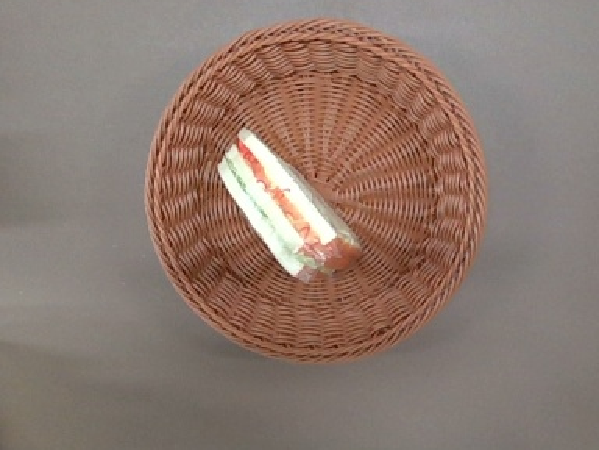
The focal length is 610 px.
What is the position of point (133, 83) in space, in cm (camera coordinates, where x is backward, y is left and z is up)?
(-57.4, 15.1, 12.7)

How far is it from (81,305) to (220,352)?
146 millimetres

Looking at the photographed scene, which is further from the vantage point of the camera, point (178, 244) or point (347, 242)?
point (178, 244)

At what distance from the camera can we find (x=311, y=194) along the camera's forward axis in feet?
1.607

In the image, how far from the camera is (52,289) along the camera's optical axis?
2.003 ft

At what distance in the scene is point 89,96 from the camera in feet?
1.898

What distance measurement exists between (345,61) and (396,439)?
1.242 feet

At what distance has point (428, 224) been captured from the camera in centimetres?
56.1

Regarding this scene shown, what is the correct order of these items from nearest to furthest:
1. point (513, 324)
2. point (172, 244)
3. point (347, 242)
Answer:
point (347, 242), point (172, 244), point (513, 324)

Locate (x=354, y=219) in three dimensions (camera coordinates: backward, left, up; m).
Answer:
(-0.564, -0.052, 0.004)

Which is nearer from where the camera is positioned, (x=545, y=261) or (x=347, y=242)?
(x=347, y=242)

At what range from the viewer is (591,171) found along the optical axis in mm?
560

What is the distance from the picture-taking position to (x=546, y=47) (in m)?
0.547

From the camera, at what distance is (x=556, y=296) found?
58.1 centimetres

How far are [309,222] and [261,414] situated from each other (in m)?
0.256

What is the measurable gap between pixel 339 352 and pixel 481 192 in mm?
188

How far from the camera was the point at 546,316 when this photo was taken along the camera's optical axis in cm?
58.4

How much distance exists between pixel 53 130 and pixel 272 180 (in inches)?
9.01

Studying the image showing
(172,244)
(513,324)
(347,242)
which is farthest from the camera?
(513,324)

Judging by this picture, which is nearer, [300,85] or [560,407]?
[300,85]

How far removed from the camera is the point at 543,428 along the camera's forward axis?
60.3 cm

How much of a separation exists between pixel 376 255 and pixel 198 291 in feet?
0.551

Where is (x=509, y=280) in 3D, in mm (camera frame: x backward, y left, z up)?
(-581, -206, -54)
